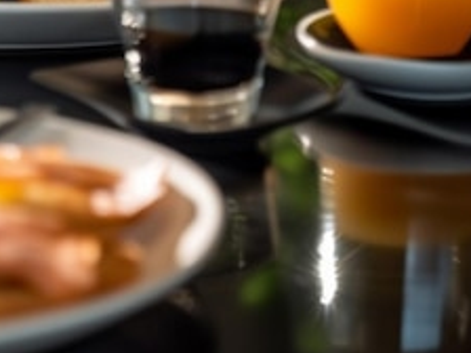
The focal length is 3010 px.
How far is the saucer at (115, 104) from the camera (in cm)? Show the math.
Opposite edges: (35, 82), (336, 94)
Real span ≈ 10.8 cm
Span in the image = √((336 - 35)² + (94 - 82)²) = 301 px
Depth = focal length × real span / span in the image = 3010 × 10.8 / 301 = 108.0 cm
